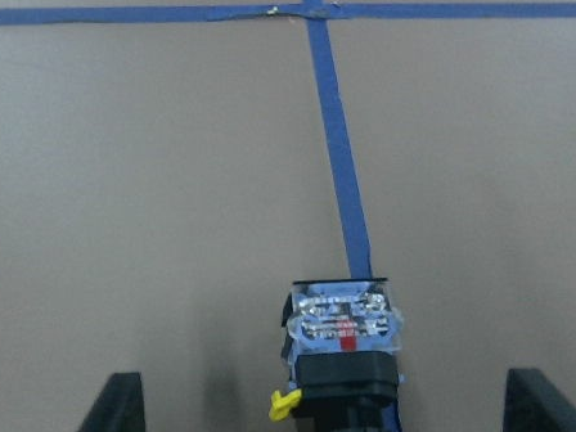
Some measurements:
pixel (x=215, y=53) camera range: 0.271 m.
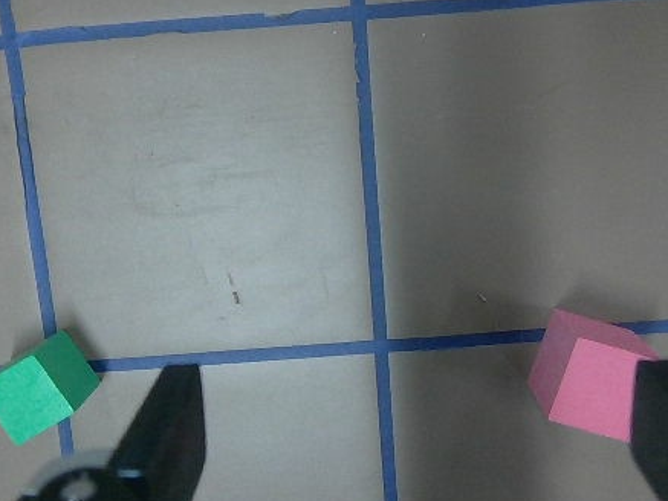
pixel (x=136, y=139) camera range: 0.498 m.
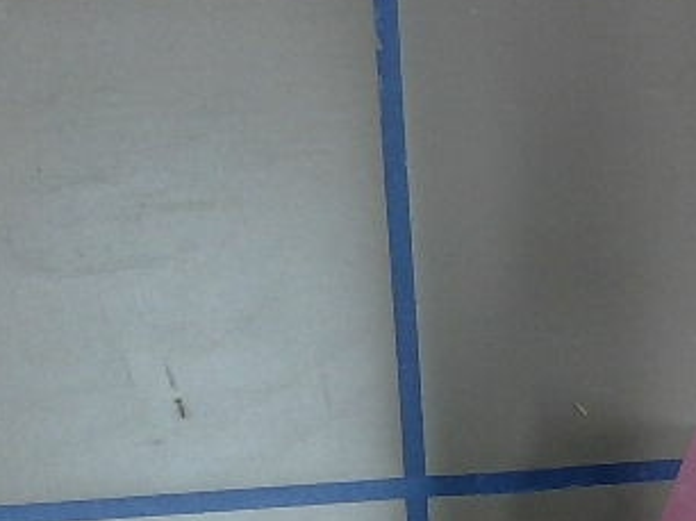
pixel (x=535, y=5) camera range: 0.444 m.
